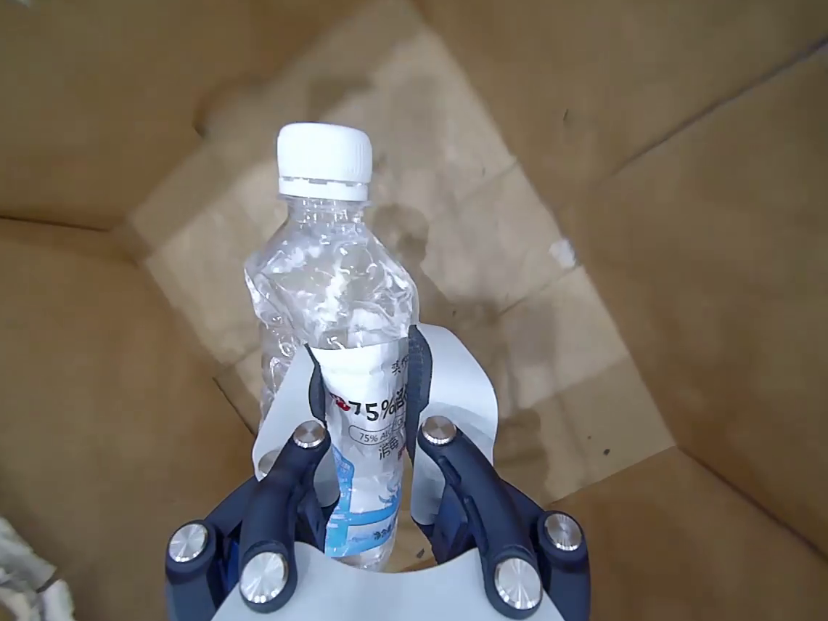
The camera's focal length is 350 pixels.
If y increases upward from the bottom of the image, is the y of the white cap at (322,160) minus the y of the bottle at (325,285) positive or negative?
Positive
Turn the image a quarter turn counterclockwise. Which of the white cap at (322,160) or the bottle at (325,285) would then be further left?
The white cap
